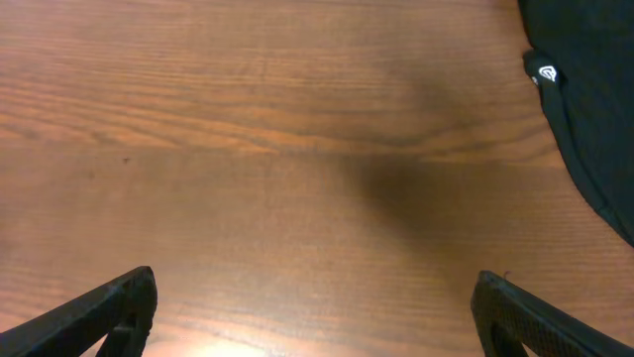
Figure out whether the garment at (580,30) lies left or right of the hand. Right, judging by the image.
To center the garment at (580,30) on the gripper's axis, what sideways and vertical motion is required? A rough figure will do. Move 27 cm right and 7 cm up.
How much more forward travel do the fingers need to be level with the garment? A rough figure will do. 29 cm.
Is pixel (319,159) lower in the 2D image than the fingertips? No.
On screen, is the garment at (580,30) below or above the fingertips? In the picture, the garment at (580,30) is above the fingertips.
